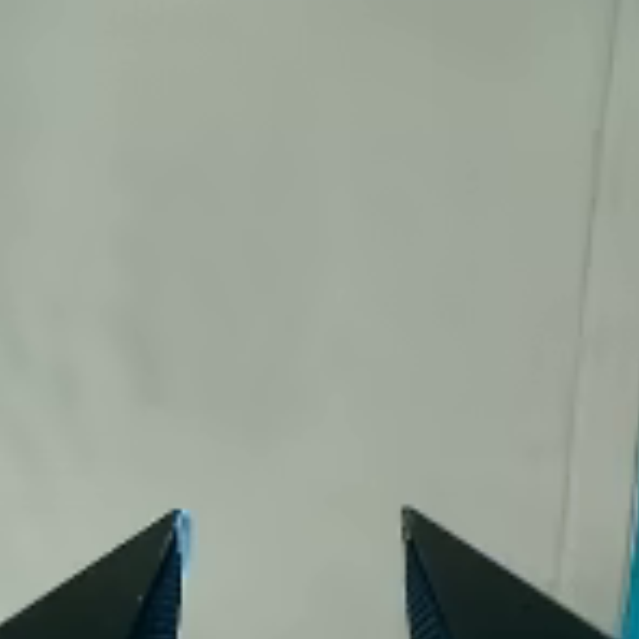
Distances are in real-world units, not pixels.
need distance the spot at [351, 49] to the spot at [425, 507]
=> 14.6 cm
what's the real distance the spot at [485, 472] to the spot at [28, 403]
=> 16.7 cm
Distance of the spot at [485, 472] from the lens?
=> 31.5 cm
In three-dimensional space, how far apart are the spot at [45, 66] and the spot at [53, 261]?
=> 6.6 cm
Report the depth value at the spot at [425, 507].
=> 32.3 cm
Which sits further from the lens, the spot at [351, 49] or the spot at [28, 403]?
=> the spot at [28, 403]
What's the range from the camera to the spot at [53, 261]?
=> 34.7 cm
